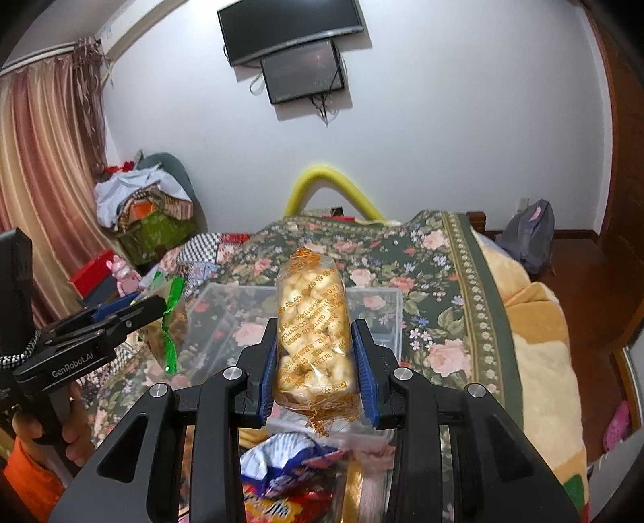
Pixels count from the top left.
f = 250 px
[request] how far away is the point at (221, 100) from the camera in this shot
In m, please. Answer in a sentence.
[reply] The image puts the point at (221, 100) at a depth of 1.179m.
[request] What's farther from the viewpoint: the point at (314, 349) or the point at (275, 60)? Answer in a sentence.
[reply] From the camera's viewpoint, the farther of the point at (314, 349) and the point at (275, 60) is the point at (275, 60).
[request] The point at (150, 258) or the point at (440, 99), farther from camera? Answer in a sentence.
[reply] As for the point at (150, 258) and the point at (440, 99), the farther away is the point at (150, 258).
[request] What depth does the camera see the point at (522, 211) at? In m, please. Answer in a sentence.
[reply] Seen from the camera, the point at (522, 211) lies at a depth of 1.046m.
